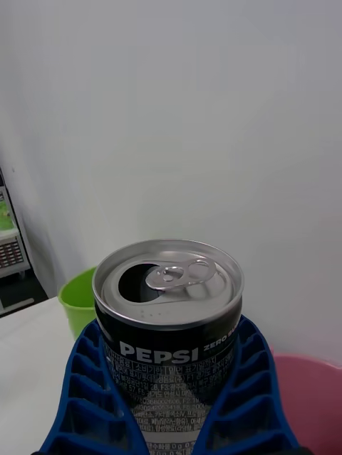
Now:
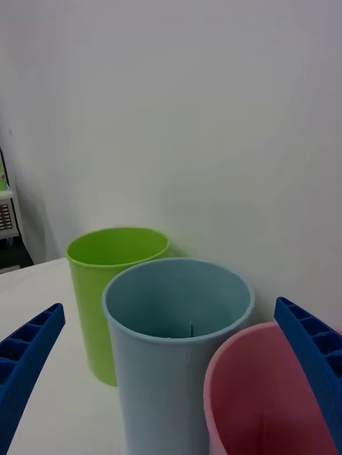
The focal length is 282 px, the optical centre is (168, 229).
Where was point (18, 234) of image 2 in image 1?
[29, 266]
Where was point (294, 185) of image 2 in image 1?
[257, 220]
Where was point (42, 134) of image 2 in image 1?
[40, 173]
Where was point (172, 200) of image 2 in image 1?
[158, 234]
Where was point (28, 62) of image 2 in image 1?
[22, 108]
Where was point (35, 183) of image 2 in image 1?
[40, 218]
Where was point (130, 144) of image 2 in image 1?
[116, 183]
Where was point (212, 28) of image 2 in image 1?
[170, 80]
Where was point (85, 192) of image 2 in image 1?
[83, 227]
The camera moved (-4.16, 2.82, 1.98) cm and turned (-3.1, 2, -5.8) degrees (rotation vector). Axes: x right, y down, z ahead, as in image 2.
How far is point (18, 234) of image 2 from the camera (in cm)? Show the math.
In image 1: (29, 266)
Lens distortion: small
With the camera's turn undone = (29, 266) rotated by (3.1, -2, 5.8) degrees = (15, 236)
Disparity in x = 15 - 18 = -3 px, too small to triangulate
Depth by eye ≈ 331.0 cm
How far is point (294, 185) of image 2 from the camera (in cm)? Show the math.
In image 1: (257, 220)
Lens distortion: small
With the camera's turn undone = (257, 220) rotated by (3.1, -2, 5.8) degrees = (248, 213)
Disparity in x = 248 - 294 = -46 px
Pixels from centre = 248 - 168 = 80 px
Depth = (focal length * move right - pixels from centre * move ahead) / disparity = (282 * (-4.16) - 80 * 1.98) / (-46) = (-1173.12 - 158.4) / (-46) = -1331.52 / (-46) = 28.9 cm
